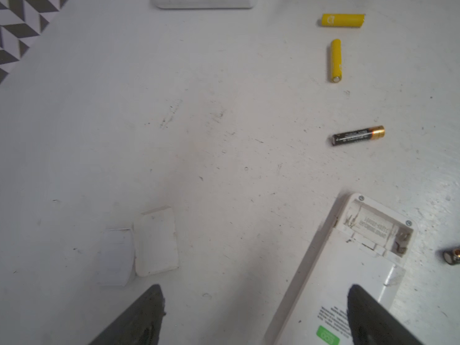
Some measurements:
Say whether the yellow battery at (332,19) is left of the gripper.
nope

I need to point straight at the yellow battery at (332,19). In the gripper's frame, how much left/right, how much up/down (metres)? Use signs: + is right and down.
(0.091, -0.128)

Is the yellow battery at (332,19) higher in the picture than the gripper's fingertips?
yep

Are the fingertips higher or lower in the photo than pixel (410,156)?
lower

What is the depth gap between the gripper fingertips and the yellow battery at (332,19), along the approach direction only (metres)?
0.207

